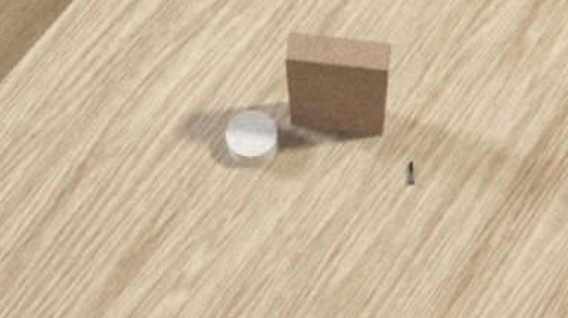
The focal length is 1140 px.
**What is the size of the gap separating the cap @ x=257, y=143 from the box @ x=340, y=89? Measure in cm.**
Around 1.3 centimetres

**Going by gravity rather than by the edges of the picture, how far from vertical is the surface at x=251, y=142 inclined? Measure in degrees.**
Around 90 degrees

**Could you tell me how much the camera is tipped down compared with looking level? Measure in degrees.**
Around 67 degrees

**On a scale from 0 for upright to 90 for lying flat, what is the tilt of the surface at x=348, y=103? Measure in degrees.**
Around 0 degrees

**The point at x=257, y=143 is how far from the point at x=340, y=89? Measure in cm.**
Around 8.1 centimetres

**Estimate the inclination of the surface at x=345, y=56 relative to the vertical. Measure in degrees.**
Around 89 degrees

